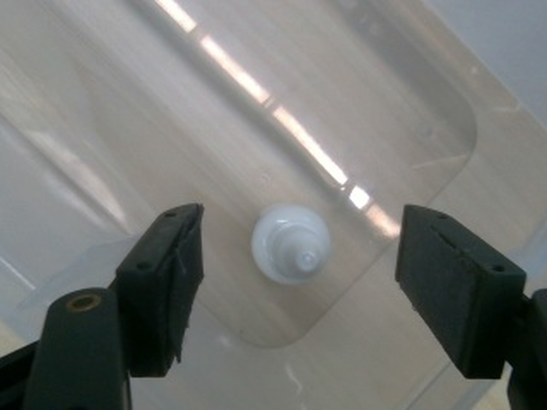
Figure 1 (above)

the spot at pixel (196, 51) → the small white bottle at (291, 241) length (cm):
12.4
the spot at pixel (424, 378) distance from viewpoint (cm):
20.7
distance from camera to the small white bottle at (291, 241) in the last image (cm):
12.5
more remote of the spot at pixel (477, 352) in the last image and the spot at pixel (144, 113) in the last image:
spot at pixel (144, 113) in the last image
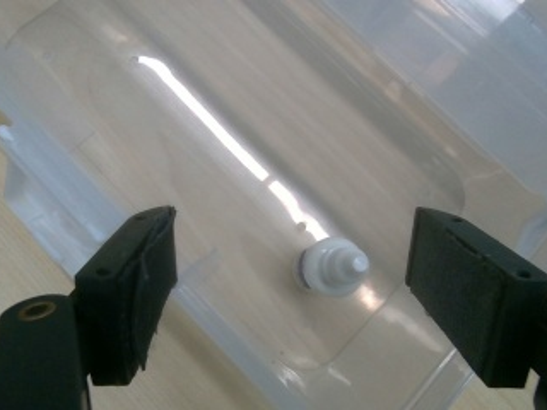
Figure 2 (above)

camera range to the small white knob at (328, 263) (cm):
17.4
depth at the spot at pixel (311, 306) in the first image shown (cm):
20.1
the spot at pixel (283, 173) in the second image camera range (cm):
25.2
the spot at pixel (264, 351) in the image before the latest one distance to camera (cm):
19.9
